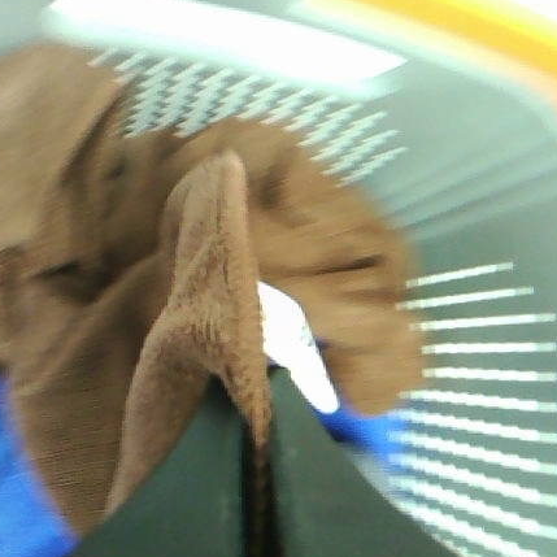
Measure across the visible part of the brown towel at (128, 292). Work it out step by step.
Real size ≈ 14.8 cm
Opposite edges: (15, 416), (279, 129)
Size in pixels = √((279 − 15)² + (416 − 129)²) = 390 px
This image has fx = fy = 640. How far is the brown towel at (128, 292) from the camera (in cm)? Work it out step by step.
Depth = focal length × real size ÷ size in pixels = 640 × 14.8 ÷ 390 = 24.3 cm
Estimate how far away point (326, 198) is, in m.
0.27
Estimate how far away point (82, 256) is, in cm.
21.4
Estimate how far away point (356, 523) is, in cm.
7.0
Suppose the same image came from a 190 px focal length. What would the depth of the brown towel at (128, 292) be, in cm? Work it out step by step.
Depth = focal length × real size ÷ size in pixels = 190 × 14.8 ÷ 390 = 7.2 cm
